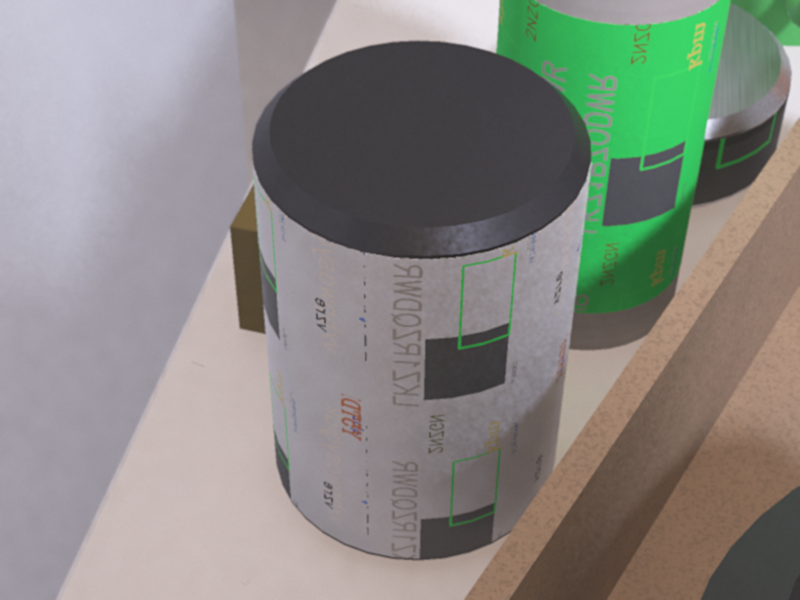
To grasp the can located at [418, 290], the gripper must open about 7.1 centimeters.
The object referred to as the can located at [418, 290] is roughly 12.6 centimeters long.
